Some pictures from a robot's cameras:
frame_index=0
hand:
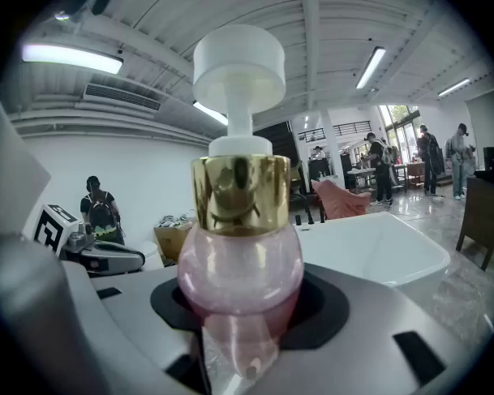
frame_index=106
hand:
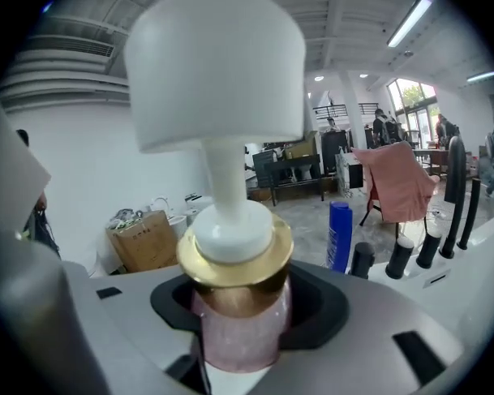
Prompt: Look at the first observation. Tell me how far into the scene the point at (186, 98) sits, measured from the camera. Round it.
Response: 187 centimetres

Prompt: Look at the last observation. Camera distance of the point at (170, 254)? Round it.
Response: 120 centimetres

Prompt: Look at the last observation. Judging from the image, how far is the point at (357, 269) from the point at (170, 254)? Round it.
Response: 158 centimetres

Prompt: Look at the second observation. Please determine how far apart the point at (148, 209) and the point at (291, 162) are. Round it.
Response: 262 centimetres

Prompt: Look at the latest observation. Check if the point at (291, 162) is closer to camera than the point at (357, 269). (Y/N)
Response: N

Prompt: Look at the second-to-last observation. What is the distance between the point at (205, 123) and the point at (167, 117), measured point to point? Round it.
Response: 104 centimetres

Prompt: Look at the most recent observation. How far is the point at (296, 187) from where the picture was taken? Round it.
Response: 252 centimetres

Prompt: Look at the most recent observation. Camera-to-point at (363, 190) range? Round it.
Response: 173 centimetres

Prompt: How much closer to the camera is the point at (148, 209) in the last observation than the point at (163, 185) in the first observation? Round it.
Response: 83 centimetres

